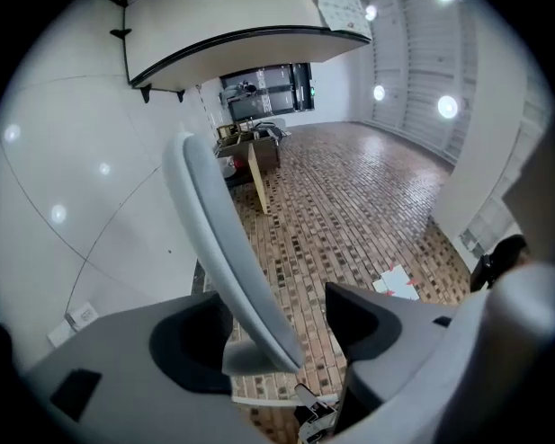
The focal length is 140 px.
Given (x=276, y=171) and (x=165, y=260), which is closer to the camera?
(x=165, y=260)

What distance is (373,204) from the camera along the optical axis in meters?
1.289

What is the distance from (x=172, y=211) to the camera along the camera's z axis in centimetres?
94.5

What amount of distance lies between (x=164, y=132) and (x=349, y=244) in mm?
1909

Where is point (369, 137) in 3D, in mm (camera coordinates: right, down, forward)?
(2504, -2307, 2936)

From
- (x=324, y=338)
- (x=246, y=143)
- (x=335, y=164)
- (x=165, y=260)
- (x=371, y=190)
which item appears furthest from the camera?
(x=335, y=164)

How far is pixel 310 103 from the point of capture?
4148 mm

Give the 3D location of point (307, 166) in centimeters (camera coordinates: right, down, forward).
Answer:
(47.6, -89.1, 206.3)

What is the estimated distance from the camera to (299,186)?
1709mm

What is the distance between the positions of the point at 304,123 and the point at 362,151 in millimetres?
3476

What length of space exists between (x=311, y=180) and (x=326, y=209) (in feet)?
2.013

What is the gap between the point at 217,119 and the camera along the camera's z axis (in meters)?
2.515

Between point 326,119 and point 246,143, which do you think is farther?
point 326,119

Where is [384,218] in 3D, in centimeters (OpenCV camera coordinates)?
(105.9, -3.1, 113.9)

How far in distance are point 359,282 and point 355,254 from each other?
22.8 centimetres

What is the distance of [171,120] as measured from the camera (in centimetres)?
97.3

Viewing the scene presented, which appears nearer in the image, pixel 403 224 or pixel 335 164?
pixel 403 224

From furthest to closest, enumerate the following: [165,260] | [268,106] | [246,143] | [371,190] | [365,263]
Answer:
[268,106] → [246,143] → [371,190] → [365,263] → [165,260]

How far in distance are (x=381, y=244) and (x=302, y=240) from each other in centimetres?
68.6

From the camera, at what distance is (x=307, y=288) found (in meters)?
0.867

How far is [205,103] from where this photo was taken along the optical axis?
6.261ft

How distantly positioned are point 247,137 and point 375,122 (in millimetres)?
5357

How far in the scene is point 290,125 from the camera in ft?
15.216
